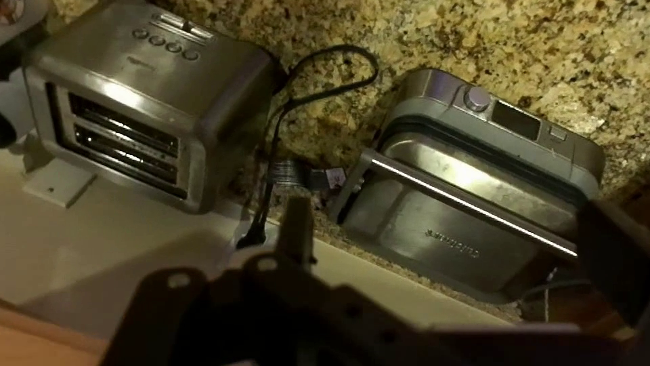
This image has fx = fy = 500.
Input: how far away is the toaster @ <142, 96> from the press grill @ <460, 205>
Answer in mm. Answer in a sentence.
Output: From the press grill @ <460, 205> to the toaster @ <142, 96> it is 394 mm.
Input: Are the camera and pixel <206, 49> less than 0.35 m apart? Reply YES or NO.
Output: NO
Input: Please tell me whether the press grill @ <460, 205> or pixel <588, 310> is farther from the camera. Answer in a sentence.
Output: In this photo, of the press grill @ <460, 205> and pixel <588, 310>, the more distant one is pixel <588, 310>.
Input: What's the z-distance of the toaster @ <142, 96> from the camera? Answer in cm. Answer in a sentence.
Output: Relative to the camera, the toaster @ <142, 96> sits at a depth of 60.4 cm.
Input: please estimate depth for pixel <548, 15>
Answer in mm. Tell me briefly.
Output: Pixel <548, 15> sits 566 mm from the camera.
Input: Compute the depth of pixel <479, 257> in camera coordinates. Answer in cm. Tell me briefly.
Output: The camera is separated from pixel <479, 257> by 65.4 cm.
